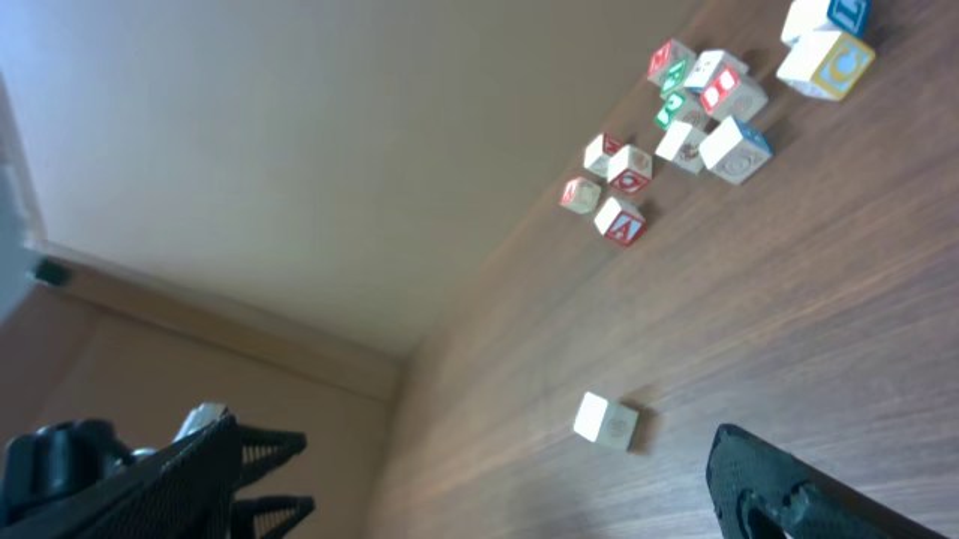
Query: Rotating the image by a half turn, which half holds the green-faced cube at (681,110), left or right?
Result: left
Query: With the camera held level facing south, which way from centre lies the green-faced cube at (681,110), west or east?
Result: west
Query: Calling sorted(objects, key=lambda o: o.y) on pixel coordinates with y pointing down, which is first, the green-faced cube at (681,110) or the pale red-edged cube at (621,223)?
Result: the green-faced cube
